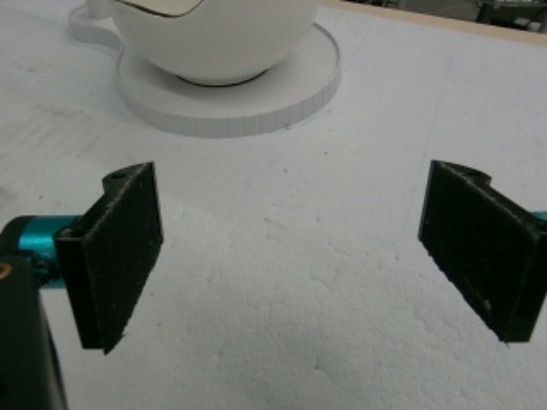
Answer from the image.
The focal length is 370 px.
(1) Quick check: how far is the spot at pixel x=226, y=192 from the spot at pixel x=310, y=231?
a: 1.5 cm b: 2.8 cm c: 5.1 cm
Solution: c
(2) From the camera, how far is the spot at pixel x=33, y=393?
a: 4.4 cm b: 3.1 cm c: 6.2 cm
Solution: a
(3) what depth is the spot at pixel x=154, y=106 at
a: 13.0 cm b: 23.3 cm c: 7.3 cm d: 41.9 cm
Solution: b
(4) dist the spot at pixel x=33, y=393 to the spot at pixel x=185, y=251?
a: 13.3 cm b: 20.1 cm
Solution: a
